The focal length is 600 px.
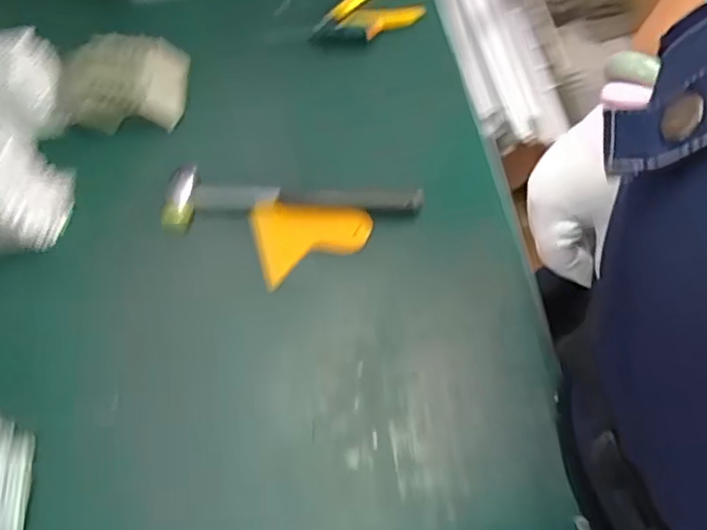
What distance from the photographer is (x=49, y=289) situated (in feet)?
1.917

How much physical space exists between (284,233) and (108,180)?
0.676 ft

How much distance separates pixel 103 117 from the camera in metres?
0.603

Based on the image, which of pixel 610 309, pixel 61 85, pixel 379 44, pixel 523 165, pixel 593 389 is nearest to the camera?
pixel 610 309

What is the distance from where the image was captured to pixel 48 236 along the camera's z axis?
0.555m

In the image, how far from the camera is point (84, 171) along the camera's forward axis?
0.599 m

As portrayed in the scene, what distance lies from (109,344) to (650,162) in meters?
0.542

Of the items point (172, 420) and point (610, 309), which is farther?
point (172, 420)

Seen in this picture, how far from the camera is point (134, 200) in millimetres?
618

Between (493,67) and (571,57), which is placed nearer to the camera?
(493,67)

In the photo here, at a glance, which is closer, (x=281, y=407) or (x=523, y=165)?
(x=281, y=407)

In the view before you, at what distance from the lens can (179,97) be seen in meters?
0.635

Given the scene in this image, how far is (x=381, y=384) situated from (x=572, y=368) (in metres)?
0.163

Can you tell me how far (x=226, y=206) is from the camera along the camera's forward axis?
567 millimetres

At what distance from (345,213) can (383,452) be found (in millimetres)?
219

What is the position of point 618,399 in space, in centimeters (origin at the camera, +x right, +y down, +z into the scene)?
(12.9, 6.6, 29.1)

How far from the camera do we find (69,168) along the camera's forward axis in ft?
1.943

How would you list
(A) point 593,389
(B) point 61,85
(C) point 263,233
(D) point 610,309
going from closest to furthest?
(D) point 610,309
(A) point 593,389
(C) point 263,233
(B) point 61,85

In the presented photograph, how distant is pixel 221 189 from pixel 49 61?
228 millimetres

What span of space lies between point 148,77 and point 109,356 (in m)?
0.287

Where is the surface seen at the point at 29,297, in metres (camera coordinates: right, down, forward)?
(-0.314, 0.032, 0.578)

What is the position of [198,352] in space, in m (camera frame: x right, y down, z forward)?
(-0.159, 0.091, 0.615)

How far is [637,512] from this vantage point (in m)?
0.300
